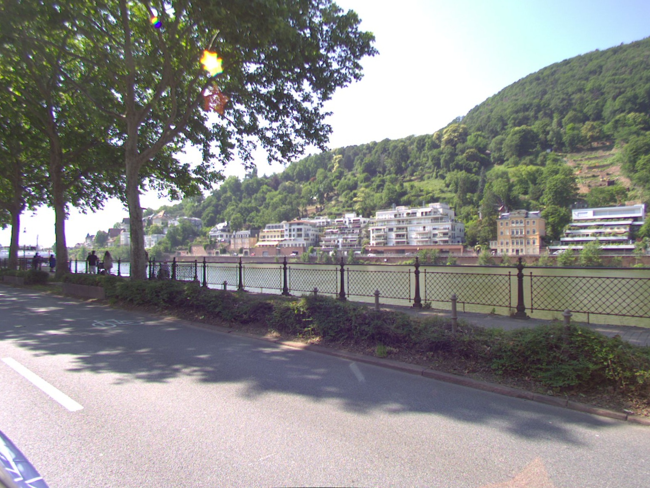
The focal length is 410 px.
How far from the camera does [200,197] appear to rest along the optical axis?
94.4 feet

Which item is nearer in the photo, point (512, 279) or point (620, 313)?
point (620, 313)

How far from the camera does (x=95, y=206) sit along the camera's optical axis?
113 feet

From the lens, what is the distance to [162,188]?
30.0m

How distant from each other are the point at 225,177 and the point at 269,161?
24.1 feet

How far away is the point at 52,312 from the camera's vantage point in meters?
10.9

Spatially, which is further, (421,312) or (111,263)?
(111,263)

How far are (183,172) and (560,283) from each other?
2406cm

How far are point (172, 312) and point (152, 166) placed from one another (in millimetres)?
18829

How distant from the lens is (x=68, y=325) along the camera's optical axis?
884 cm

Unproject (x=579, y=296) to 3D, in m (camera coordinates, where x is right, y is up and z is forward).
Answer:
(5.05, -1.01, 8.07)

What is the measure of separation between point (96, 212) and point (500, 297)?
36.3 meters

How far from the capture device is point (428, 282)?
33.8ft

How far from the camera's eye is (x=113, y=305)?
12504 millimetres

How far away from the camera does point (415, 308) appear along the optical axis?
10312 millimetres

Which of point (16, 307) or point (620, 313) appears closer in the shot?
point (620, 313)

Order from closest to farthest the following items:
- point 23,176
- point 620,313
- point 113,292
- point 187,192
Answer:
point 620,313, point 113,292, point 187,192, point 23,176

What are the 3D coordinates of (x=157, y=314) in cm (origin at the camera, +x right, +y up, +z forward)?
(-438, -178, 1055)

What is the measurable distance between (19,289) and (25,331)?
14342mm

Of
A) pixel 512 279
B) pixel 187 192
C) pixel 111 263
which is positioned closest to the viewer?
pixel 512 279

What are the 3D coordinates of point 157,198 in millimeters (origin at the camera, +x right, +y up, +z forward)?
(-12623, 3351, 30334)

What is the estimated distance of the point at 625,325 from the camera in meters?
7.75

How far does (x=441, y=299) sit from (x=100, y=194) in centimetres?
3941
